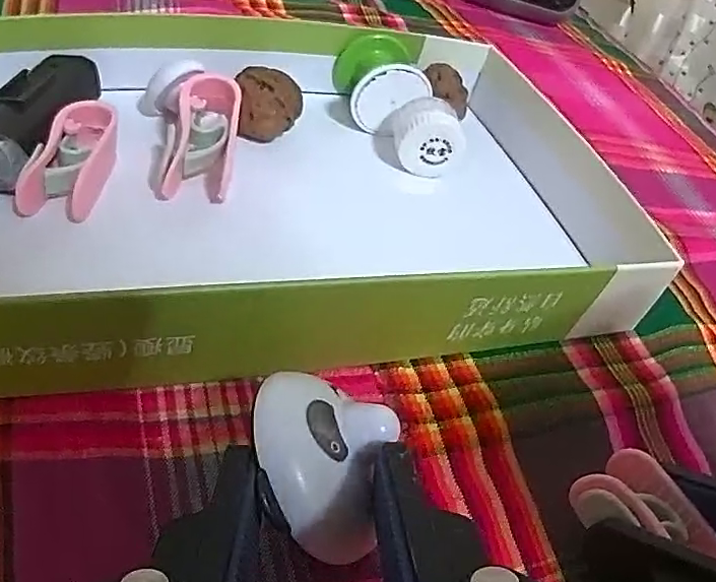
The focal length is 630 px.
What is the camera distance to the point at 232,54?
23.6cm

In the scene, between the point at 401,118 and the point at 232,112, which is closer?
the point at 232,112

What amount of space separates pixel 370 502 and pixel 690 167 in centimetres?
33.0

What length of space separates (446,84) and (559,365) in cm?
12.7

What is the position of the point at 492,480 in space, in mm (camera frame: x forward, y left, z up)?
(157, -36, -50)

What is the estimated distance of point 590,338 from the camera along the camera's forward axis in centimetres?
20.6

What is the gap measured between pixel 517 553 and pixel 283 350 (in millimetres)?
78

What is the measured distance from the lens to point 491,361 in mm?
186

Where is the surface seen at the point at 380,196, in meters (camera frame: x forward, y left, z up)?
(0.227, -0.008, 0.034)

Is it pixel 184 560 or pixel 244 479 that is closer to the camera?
pixel 184 560

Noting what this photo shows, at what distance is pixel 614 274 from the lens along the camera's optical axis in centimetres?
17.7

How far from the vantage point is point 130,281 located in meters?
0.17

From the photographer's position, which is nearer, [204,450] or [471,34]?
[204,450]

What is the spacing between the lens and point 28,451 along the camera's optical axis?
0.412 ft

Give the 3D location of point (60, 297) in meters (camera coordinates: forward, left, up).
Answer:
(0.115, 0.059, -0.001)

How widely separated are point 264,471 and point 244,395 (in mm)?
42

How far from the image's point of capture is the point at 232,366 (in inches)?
5.90

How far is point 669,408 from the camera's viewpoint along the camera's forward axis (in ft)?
0.63

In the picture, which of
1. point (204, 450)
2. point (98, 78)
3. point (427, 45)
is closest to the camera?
point (204, 450)

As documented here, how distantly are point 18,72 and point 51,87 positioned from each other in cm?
1.6

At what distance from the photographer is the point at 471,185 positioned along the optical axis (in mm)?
249

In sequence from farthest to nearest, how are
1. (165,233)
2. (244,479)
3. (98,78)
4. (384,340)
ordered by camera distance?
(98,78)
(165,233)
(384,340)
(244,479)

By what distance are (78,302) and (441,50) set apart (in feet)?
0.69
